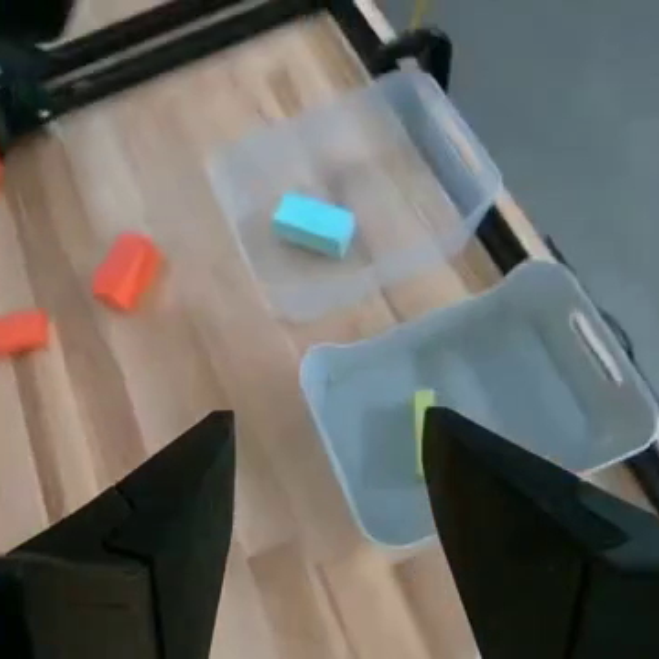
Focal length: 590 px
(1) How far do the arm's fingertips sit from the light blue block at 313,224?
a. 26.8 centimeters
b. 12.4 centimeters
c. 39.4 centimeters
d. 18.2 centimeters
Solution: c. 39.4 centimeters
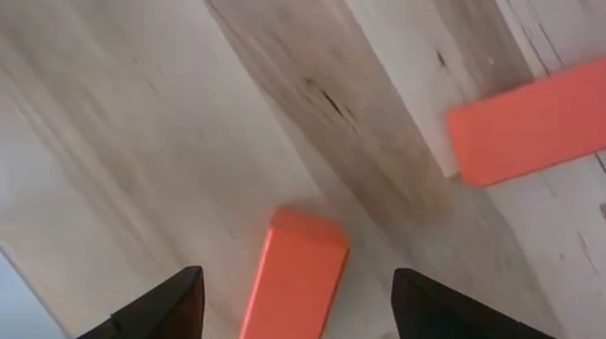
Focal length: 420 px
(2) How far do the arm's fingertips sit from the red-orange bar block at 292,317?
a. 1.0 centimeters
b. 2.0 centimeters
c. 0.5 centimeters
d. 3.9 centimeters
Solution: d. 3.9 centimeters
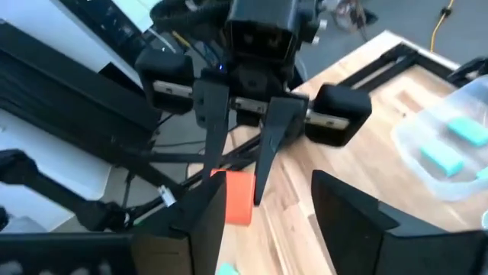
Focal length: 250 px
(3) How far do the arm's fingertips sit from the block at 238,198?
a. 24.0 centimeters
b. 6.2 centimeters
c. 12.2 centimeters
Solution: b. 6.2 centimeters
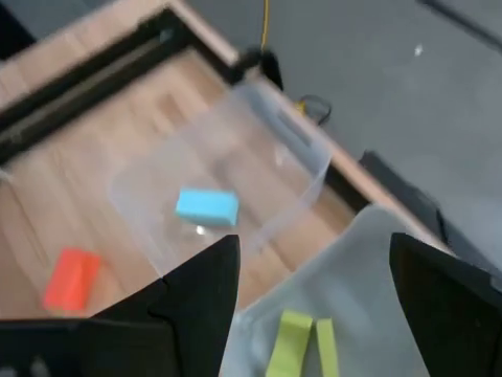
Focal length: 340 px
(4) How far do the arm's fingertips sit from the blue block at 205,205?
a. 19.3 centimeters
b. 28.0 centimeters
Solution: b. 28.0 centimeters
